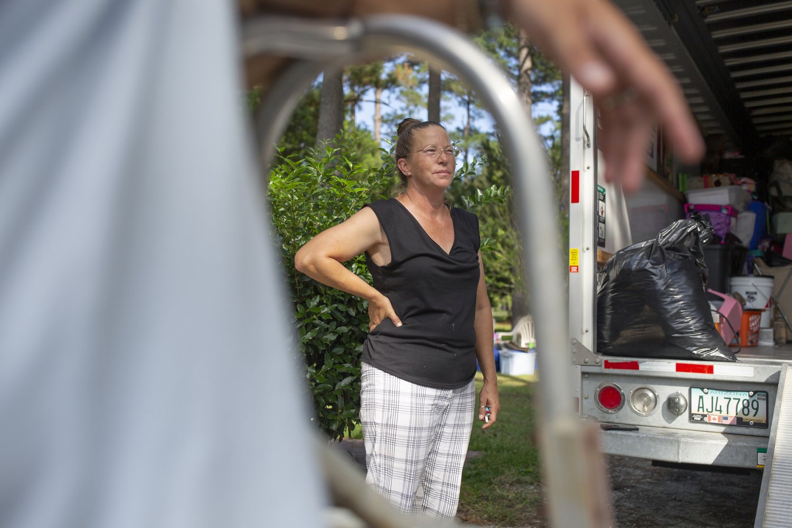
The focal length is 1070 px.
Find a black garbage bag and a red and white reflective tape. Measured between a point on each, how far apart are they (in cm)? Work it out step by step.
Black garbage bag: pixel (660, 298), depth ≈ 455.0 cm
Red and white reflective tape: pixel (682, 367), depth ≈ 439.7 cm
Difference across the image ≈ 28.3 cm
Depth difference = 455.0 − 439.7 = 15.3 cm
Distance = √(difference across the image² + depth difference²) = √(28.3² + 15.3²) = 32.2 cm
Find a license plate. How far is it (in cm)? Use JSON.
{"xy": [728, 407], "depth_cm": 430.8}
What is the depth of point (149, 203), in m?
2.106
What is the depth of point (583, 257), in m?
4.576
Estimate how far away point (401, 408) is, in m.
3.727
